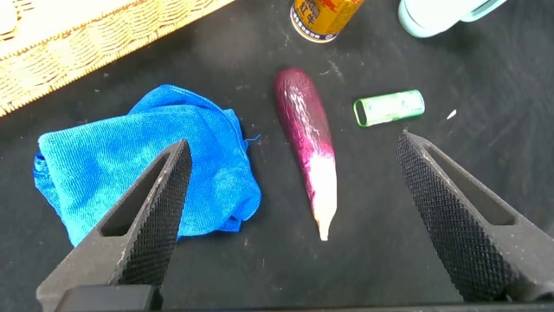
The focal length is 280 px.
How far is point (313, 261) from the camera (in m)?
0.274
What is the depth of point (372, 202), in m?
0.305
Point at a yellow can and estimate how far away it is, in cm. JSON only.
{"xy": [320, 16], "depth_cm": 29.6}
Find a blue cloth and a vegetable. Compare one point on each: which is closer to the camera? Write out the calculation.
Blue cloth: pixel (95, 155), depth ≈ 19.1 cm
Vegetable: pixel (303, 116), depth ≈ 26.6 cm
Depths: 19.1 < 26.6
Closer to the camera: blue cloth
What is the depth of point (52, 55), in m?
0.215
